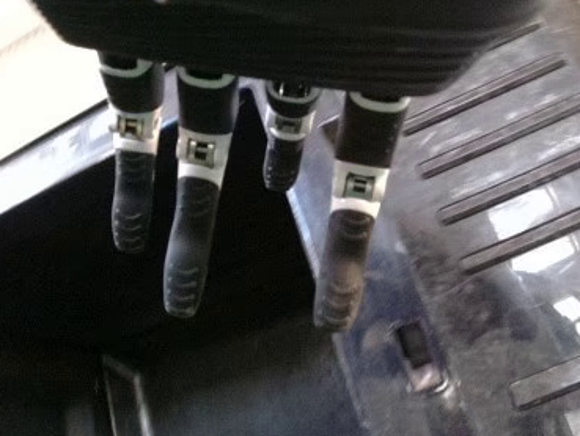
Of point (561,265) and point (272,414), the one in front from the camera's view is point (561,265).
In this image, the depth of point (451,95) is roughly 190 mm.
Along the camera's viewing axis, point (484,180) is 176 mm out.
